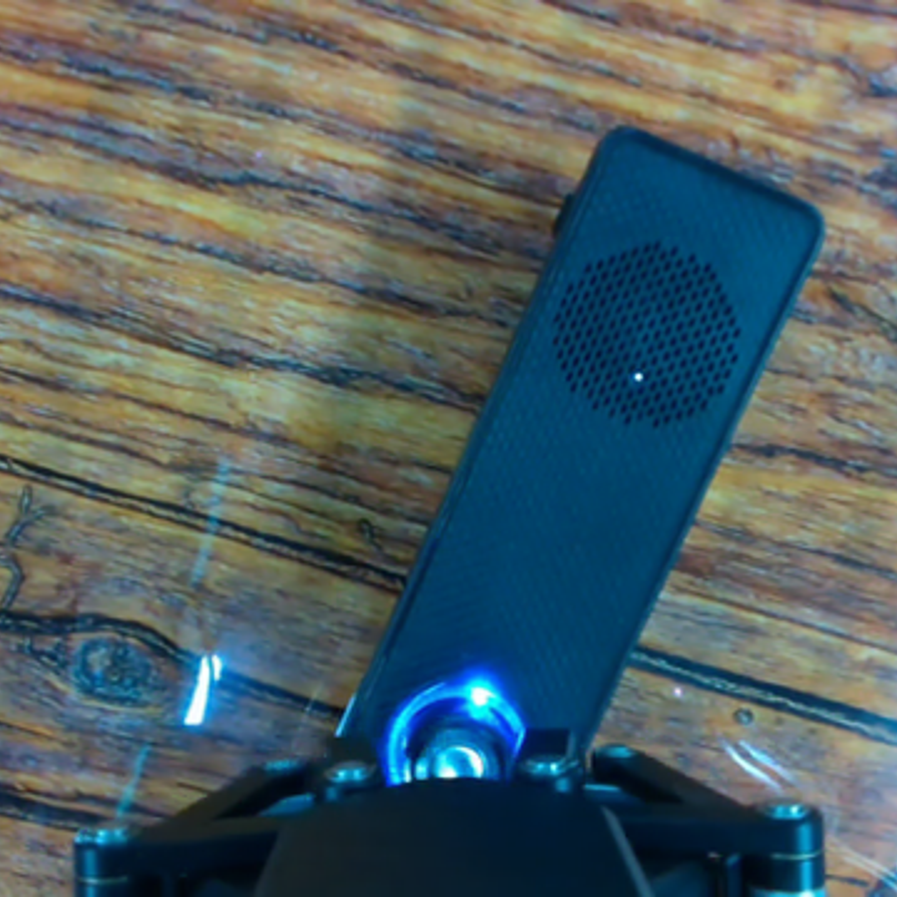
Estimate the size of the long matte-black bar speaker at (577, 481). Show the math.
Real size: about 13.7 cm
Opposite edges: (489, 681), (718, 164)
Size in the image = sqrt((718 - 489)^2 + (681 - 164)^2) = 565 px
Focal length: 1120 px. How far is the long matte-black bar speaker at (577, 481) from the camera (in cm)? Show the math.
Distance from the camera = focal length * real size / size in the image = 1120 * 13.7 / 565 = 27.2 cm
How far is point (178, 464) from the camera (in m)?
0.325
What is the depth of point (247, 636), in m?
0.334
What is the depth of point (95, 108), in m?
0.310
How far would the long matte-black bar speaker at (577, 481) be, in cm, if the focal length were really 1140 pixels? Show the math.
Distance from the camera = focal length * real size / size in the image = 1140 * 13.7 / 565 = 27.6 cm
